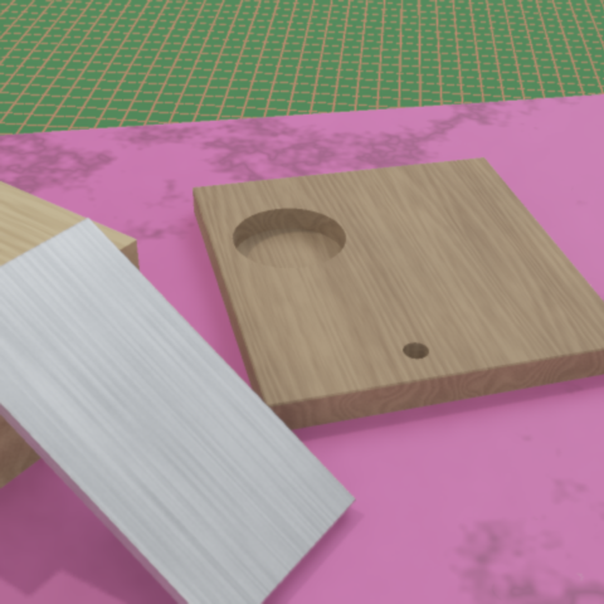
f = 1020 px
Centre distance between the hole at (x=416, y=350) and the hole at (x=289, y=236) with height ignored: 81 millimeters
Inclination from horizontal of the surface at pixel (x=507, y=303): 0°
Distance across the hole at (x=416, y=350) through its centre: 9 millimeters
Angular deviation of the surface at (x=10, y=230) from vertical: 90°
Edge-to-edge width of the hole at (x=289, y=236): 43 millimeters
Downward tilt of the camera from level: 36°
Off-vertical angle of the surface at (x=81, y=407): 58°
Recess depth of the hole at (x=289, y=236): 9 millimeters
